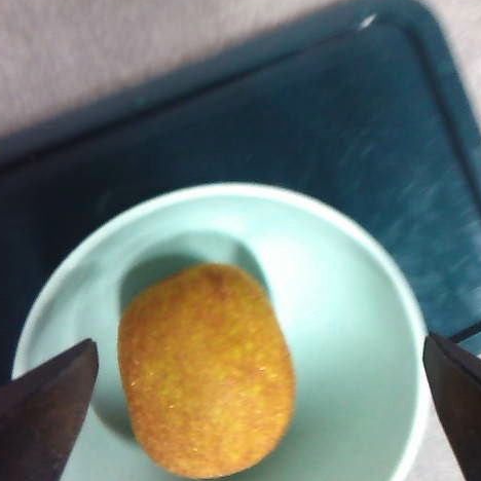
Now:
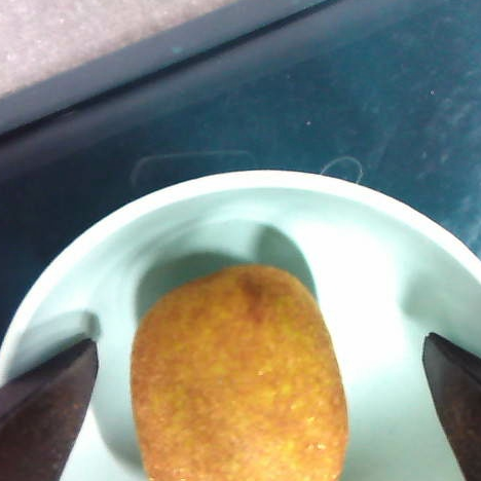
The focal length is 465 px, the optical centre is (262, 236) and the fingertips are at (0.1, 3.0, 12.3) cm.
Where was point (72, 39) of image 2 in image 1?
[52, 94]
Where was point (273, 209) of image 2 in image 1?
[228, 218]
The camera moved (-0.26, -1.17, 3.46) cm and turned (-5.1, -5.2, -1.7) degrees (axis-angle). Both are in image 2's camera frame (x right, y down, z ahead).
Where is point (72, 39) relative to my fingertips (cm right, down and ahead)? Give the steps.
Match in image 1: (52, 94)
Lens distortion: small
Corrected for the turn = (52, 94) rotated by (5.1, 5.2, 1.7) degrees = (100, 48)
Parallax in x = 100 - 72 = 28 px
Pixels from centre = 100 - 262 = -162 px
Depth = (focal length * move right - pixels from centre * move ahead) / parallax = (465 * (-0.26) - (-162) * 3.46) / 28 = (-120.9 - (-560.52)) / 28 = 439.62 / 28 = 15.7 cm
Right of the camera = (x - centre x) * depth / focal length = (72 - 262) * 15.7 / 465 = -6.4 cm
Down from the camera = (y - centre y) * depth / focal length = (39 - 236) * 15.7 / 465 = -6.7 cm
From the fingertips = (right, down, depth) - fingertips = (-6.4, -6.7, 15.7) - (0.1, 3.0, 12.3) = (-6.5, -9.7, 3.4) cm
Is that point where the fingertips would close? no
